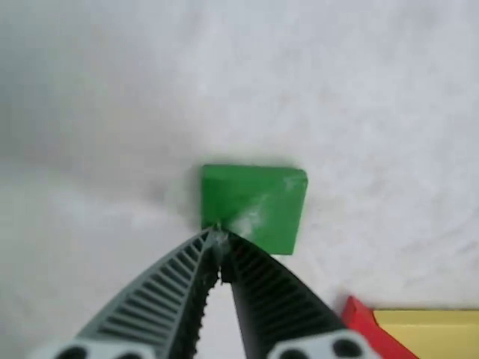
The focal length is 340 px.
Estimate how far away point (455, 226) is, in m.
0.137
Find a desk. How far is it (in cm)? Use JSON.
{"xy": [374, 90], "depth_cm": 10.5}
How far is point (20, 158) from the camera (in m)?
0.116
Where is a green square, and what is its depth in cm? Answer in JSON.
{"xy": [258, 203], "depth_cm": 12.1}
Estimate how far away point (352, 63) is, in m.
0.101
